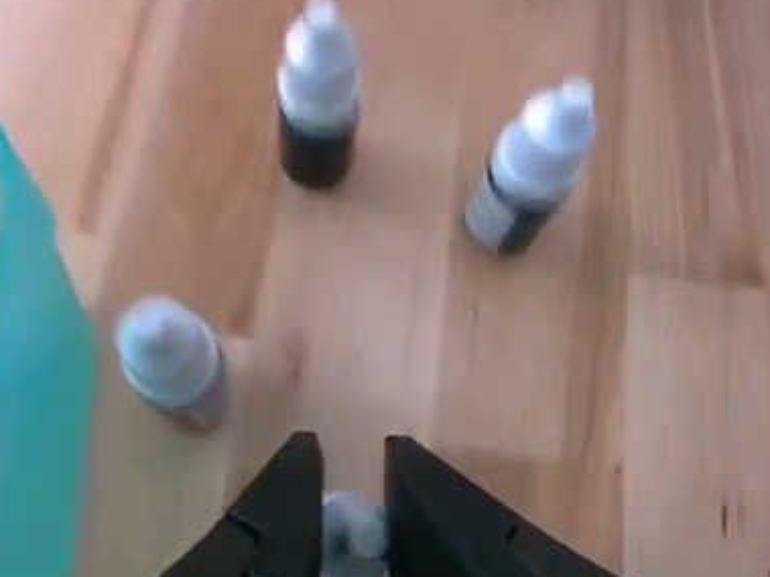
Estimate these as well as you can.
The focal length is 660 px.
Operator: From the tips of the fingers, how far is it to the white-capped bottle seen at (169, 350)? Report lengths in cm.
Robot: 3.9 cm
